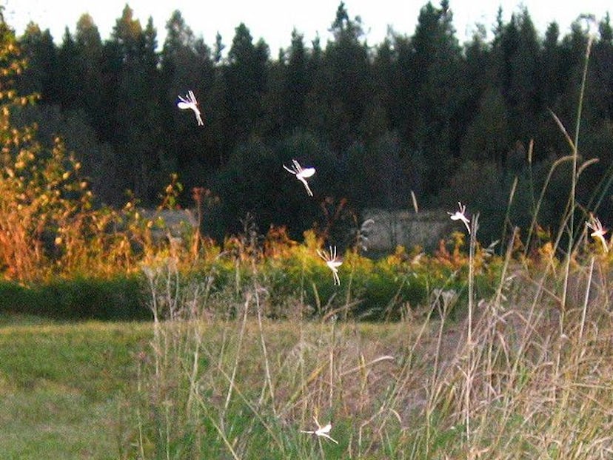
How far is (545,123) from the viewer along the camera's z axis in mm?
72812

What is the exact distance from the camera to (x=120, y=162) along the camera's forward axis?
75.5 metres

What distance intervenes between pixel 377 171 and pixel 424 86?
16.3 metres

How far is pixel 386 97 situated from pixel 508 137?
7007mm

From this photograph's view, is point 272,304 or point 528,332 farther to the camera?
point 272,304

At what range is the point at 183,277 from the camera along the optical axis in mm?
15367

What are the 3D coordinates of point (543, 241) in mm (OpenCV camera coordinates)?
(2777, 134, 24406)

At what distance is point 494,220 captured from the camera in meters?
36.3

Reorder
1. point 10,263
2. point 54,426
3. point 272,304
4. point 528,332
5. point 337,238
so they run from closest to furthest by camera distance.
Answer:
point 528,332 < point 54,426 < point 272,304 < point 10,263 < point 337,238

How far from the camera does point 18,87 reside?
5509 cm

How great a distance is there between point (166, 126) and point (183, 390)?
69335mm

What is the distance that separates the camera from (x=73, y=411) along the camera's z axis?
11117 mm

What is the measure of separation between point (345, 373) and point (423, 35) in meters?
69.5

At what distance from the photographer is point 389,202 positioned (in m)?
59.7

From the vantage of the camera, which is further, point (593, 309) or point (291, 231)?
point (291, 231)

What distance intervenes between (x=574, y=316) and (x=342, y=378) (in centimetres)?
128

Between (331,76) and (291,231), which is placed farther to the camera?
(331,76)

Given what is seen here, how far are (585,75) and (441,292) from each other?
1.28m

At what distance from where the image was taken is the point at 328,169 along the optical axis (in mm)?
42312

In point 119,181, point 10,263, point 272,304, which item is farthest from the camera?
point 119,181

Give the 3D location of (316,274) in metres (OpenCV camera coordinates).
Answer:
(0.09, 0.40, 18.53)

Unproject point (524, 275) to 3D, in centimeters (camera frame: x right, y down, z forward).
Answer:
(88, 18, 842)

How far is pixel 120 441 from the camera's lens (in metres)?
8.82
